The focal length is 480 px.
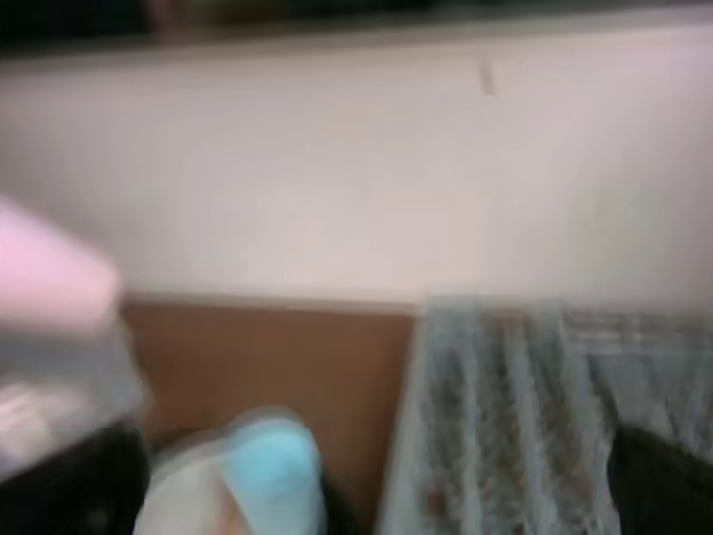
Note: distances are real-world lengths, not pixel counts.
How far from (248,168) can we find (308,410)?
0.36 metres

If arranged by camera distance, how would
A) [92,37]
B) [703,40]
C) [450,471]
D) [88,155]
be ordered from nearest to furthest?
[450,471] < [703,40] < [92,37] < [88,155]

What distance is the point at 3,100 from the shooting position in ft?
2.47

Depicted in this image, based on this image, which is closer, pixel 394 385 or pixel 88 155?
pixel 394 385

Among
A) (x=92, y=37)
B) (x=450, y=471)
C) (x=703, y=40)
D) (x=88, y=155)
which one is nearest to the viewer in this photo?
(x=450, y=471)

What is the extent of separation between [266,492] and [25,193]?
73.1cm

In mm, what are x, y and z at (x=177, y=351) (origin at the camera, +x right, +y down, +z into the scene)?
(-258, 121, 706)

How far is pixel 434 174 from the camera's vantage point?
65.4 centimetres

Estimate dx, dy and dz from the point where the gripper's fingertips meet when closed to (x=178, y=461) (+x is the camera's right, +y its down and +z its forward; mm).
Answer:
(-188, 167, 413)

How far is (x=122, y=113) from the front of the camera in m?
0.72

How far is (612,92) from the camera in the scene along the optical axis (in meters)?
0.56

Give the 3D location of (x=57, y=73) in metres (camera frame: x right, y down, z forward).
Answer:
(-0.434, -0.282, 0.711)

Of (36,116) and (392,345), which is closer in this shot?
(392,345)

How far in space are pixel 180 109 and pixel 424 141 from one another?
1.146ft

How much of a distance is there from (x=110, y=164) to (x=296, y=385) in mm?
459

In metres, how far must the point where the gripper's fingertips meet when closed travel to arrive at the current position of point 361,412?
0.48

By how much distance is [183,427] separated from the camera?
56.1 cm

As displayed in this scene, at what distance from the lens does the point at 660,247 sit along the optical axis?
63.0cm

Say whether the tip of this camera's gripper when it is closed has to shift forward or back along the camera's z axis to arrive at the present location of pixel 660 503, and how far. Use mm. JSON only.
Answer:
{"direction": "back", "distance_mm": 19}

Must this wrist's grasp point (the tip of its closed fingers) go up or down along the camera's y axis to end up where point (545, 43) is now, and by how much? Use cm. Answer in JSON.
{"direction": "up", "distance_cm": 29.8}

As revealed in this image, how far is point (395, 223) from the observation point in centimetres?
69.9

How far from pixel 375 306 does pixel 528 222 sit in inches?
10.58

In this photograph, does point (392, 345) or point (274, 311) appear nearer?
point (392, 345)

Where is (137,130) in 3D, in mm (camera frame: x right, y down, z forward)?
(-323, -203, 723)

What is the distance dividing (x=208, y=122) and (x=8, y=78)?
12.64 inches

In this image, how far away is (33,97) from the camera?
73.8cm

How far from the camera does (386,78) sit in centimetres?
61.2
